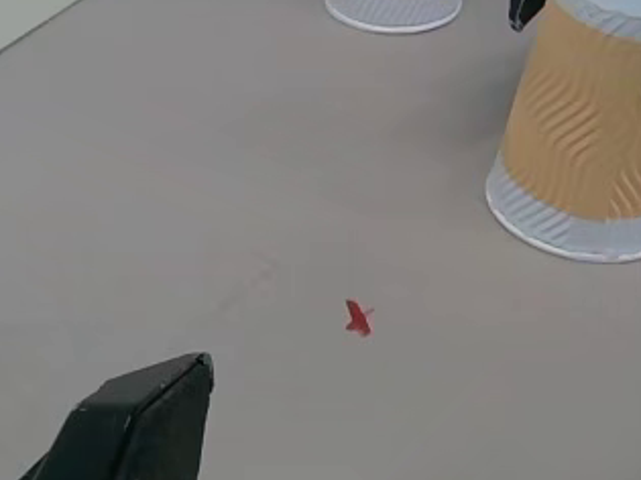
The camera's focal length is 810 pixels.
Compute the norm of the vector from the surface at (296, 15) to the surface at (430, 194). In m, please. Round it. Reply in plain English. A string stretched from the surface at (296, 15) to the surface at (430, 194) would measure 0.15 m.
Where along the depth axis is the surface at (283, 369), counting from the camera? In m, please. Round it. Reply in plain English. The z-distance from the camera to the surface at (283, 369) is 0.25 m.
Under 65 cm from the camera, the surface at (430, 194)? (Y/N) Y
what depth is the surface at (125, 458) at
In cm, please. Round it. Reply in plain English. From the lens, the surface at (125, 458) is about 7 cm away.
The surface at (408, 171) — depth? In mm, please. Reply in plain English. The camera is separated from the surface at (408, 171) by 324 mm.
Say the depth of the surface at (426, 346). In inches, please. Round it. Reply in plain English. From the viewpoint of this photo, the surface at (426, 346) is 10 in away.
